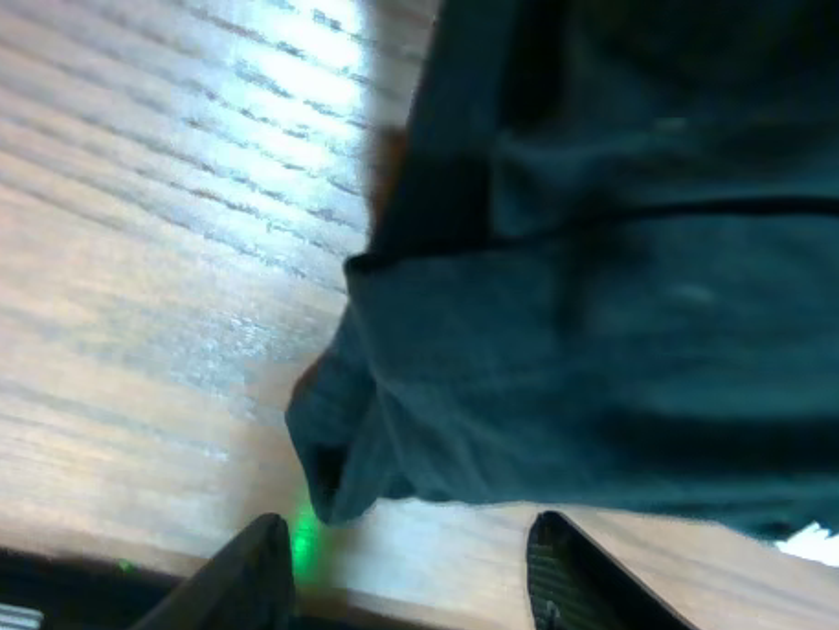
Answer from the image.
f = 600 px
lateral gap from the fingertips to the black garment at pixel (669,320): right: 5 cm
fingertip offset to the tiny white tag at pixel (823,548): right: 10 cm, down: 4 cm, forward: 3 cm
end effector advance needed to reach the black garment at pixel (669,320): 3 cm
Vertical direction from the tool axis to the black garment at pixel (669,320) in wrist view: up
